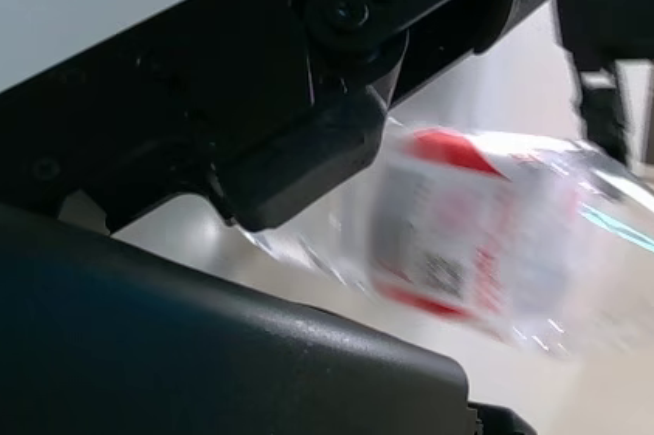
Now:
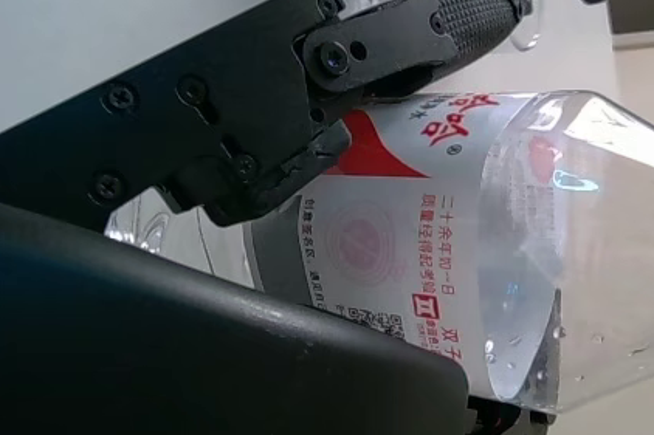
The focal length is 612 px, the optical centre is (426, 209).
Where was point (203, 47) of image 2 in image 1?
on the gripper
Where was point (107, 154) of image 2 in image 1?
on the gripper
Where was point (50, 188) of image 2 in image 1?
on the gripper
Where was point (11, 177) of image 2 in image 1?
on the gripper
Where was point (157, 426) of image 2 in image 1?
on the gripper
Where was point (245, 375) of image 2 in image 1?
on the gripper
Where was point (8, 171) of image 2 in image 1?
on the gripper
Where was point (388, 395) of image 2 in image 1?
on the gripper
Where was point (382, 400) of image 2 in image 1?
on the gripper
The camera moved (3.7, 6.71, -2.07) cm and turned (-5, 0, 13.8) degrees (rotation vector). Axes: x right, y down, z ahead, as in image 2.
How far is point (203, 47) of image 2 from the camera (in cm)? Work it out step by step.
Same point in image 1: it moves with the camera, so can't triangulate
Depth by eye ≈ 7.9 cm
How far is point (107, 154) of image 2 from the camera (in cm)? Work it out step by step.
Same point in image 1: it moves with the camera, so can't triangulate
Depth by eye ≈ 7.1 cm
